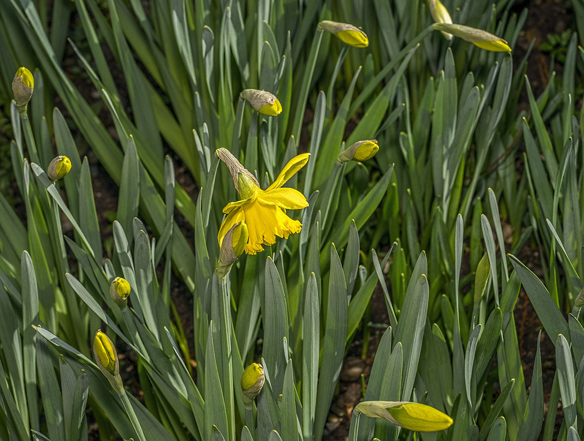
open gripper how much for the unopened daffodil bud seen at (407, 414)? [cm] 1.4
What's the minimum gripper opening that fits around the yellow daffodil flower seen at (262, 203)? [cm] 6.0
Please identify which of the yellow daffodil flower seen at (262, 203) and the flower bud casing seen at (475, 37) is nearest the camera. yellow daffodil flower
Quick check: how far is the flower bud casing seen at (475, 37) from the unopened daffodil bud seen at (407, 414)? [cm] 29.4
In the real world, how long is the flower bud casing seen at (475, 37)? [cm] 5.9
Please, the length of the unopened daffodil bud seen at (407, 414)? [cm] 5.1
